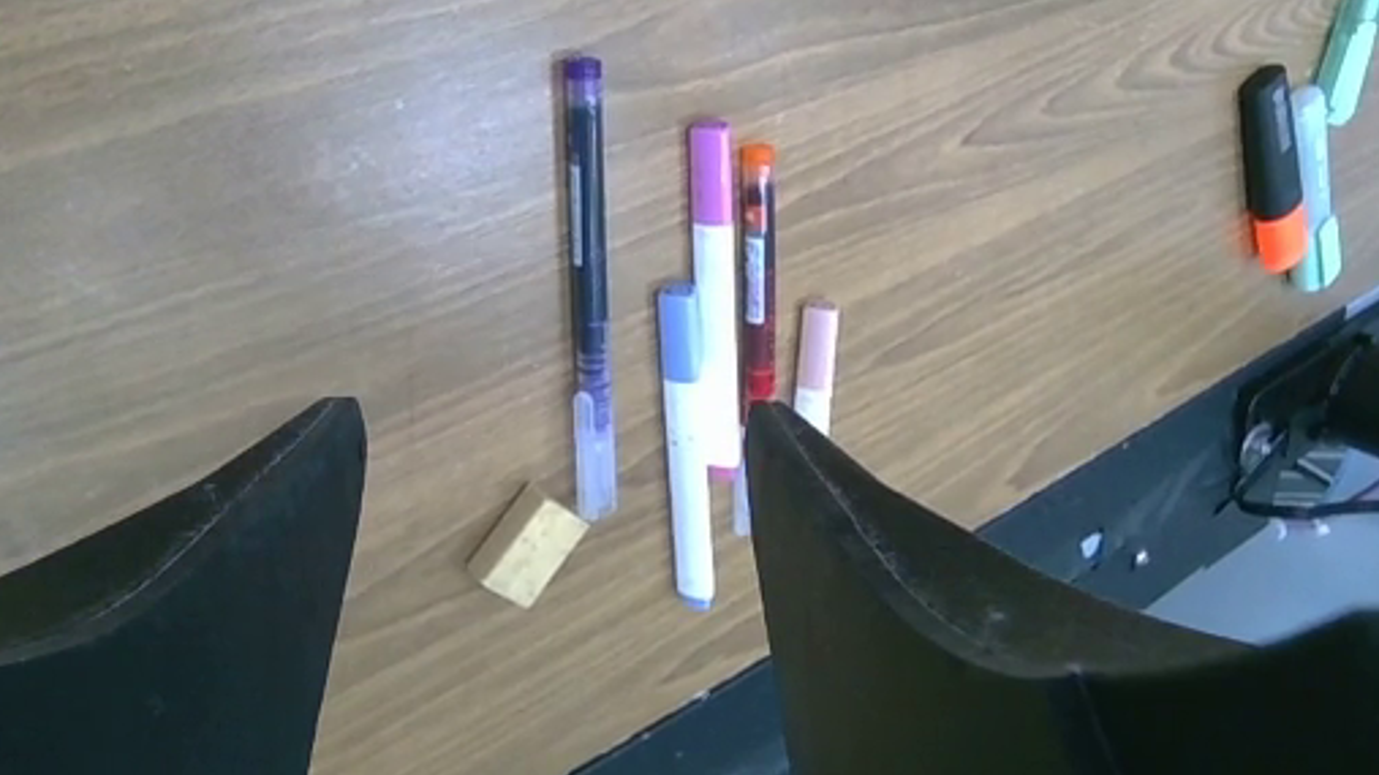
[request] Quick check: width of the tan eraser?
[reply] 3.2 cm
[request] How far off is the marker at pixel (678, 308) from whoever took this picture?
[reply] 32.9 cm
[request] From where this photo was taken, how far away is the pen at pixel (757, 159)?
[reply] 33.0 cm
